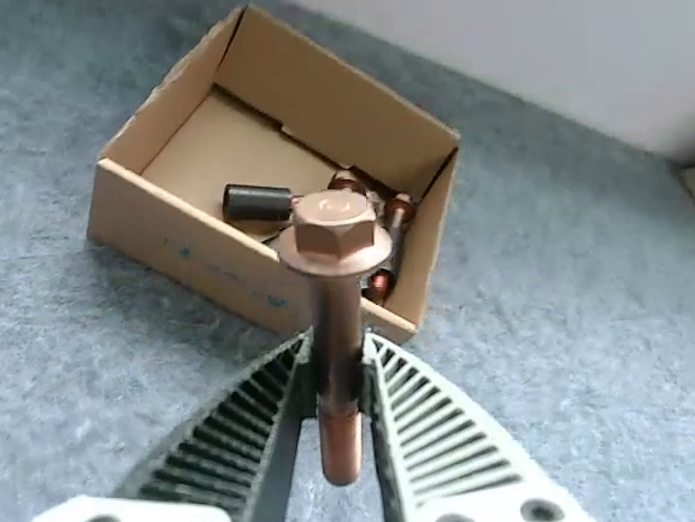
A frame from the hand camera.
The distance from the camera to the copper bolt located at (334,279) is ten centimetres.
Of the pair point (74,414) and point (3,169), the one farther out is point (3,169).
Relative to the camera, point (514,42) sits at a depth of forty-seven centimetres.
